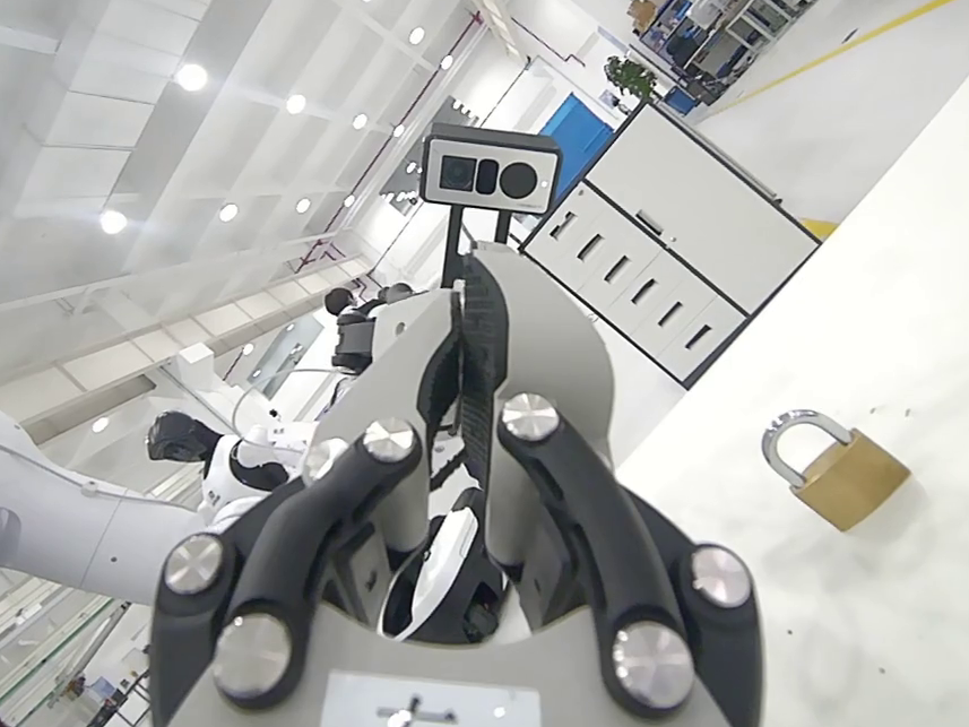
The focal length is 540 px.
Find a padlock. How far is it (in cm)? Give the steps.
Position in the image: (845, 485)
Edges: (800, 500), (856, 430)
Size in the image = √((856 - 800)² + (500 - 430)²) = 90 px
Real size ≈ 4.3 cm
Distance from the camera = focal length × real size / size in the image = 540 × 4.3 / 90 = 25.8 cm
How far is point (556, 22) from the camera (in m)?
6.267
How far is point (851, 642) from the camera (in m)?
0.219
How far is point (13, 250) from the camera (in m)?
3.670
